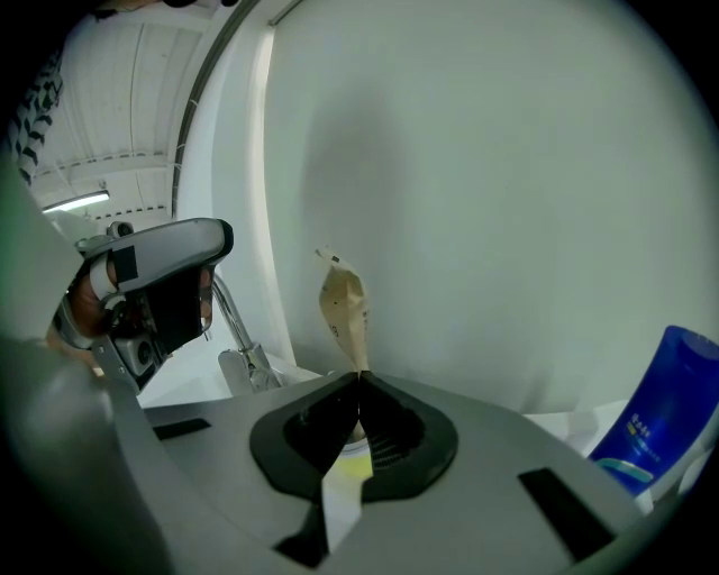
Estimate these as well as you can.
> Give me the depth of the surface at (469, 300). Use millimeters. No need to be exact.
254 mm
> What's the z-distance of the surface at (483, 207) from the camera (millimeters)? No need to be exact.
208 mm
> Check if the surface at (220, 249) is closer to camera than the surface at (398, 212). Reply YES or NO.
YES
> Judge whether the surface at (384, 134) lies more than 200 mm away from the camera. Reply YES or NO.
YES
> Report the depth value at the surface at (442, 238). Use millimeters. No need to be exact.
254 mm
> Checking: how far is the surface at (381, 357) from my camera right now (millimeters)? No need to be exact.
376 mm
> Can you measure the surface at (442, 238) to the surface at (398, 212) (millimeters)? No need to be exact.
88 mm
